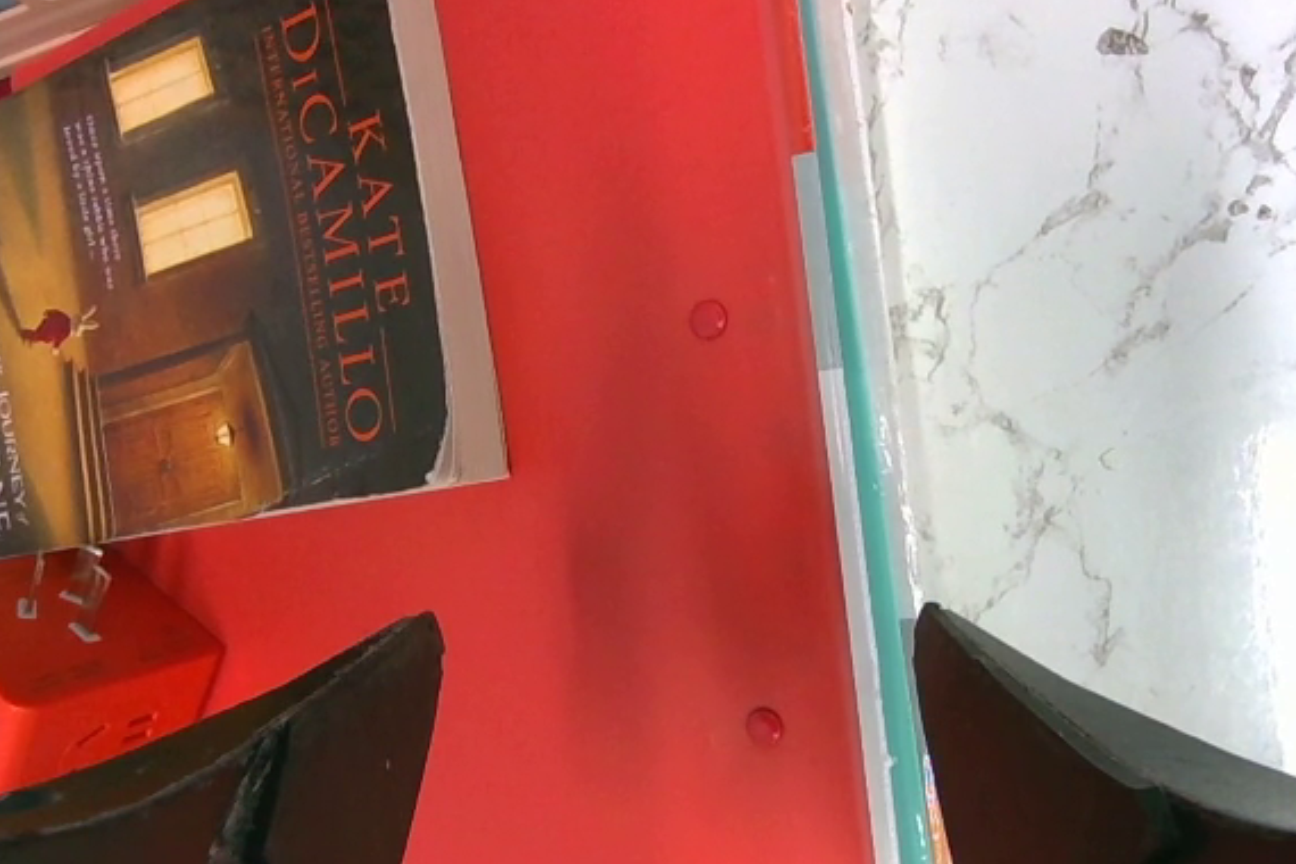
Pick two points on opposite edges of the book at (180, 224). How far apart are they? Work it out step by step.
True size ≈ 12.7 cm
Opposite edges: (147, 20), (228, 518)
Apparent size = √((228 − 147)² + (518 − 20)²) = 505 px
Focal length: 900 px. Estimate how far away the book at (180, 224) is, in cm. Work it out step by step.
Distance = focal length × true size / apparent size = 900 × 12.7 / 505 = 22.6 cm
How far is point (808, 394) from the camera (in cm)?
17.8
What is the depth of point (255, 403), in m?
0.220
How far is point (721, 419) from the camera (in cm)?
18.6
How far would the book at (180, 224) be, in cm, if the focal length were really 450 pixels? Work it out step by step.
Distance = focal length × true size / apparent size = 450 × 12.7 / 505 = 11.3 cm
